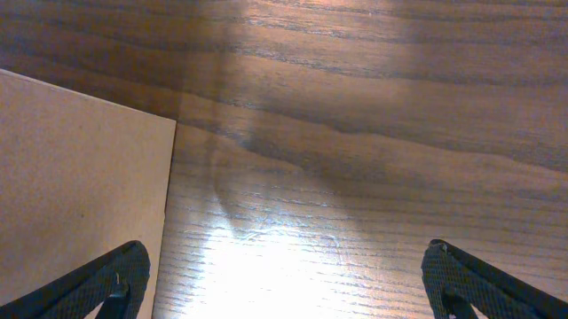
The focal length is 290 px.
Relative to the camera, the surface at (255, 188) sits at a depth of 0.139 metres.
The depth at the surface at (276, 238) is 0.139 metres.
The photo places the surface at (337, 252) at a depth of 0.134 metres.
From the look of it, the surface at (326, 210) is 0.135 metres from the camera.
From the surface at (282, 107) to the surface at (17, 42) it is 0.149 metres.
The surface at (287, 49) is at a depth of 0.137 metres.
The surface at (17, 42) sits 0.154 metres from the camera.
